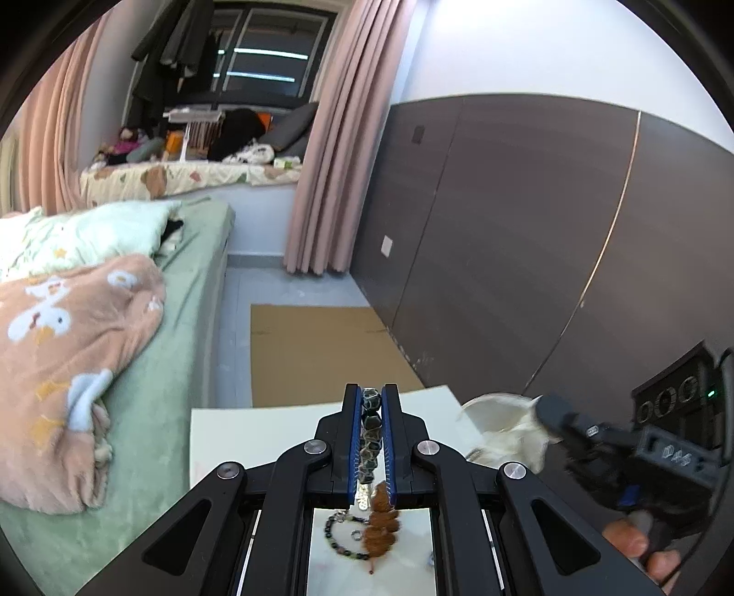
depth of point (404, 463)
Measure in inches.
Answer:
3.3 in.
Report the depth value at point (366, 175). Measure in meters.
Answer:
1.490 m.
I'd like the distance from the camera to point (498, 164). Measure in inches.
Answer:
29.6 in.
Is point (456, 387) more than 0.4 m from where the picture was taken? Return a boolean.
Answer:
True
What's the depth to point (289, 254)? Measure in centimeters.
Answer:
158.0 cm.
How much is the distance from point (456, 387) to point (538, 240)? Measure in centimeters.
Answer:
57.8 cm.
